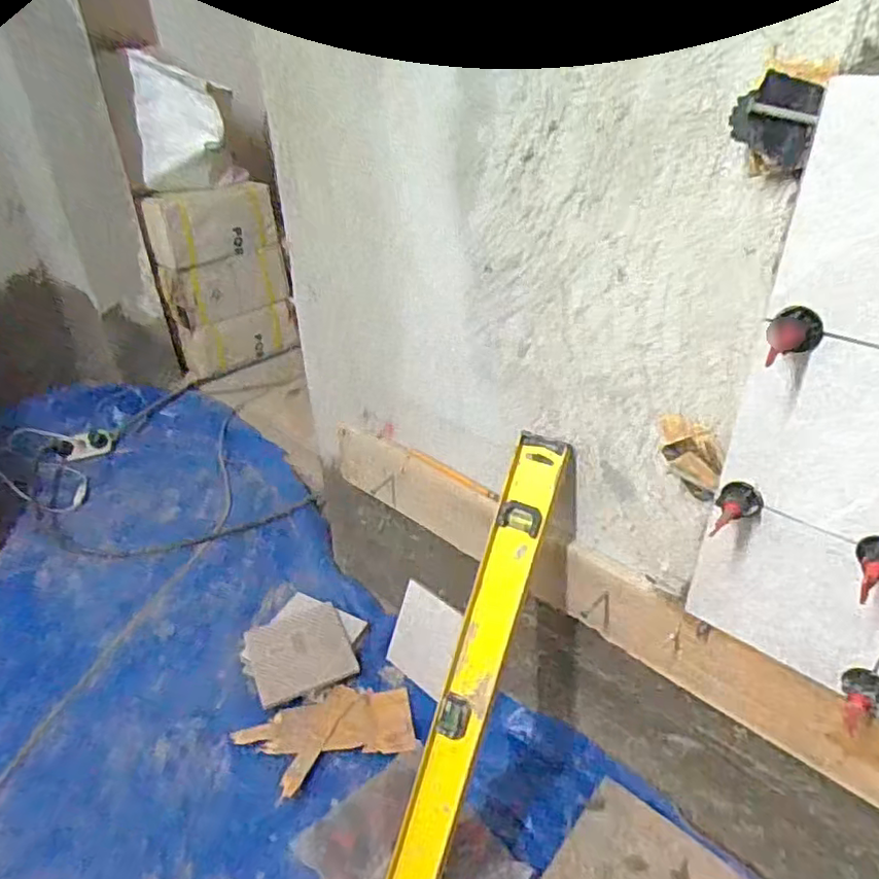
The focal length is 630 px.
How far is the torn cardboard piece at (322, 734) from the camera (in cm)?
90.2
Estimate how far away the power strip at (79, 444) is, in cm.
151.7
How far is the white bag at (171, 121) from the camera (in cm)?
150.0
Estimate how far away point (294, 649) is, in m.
1.00
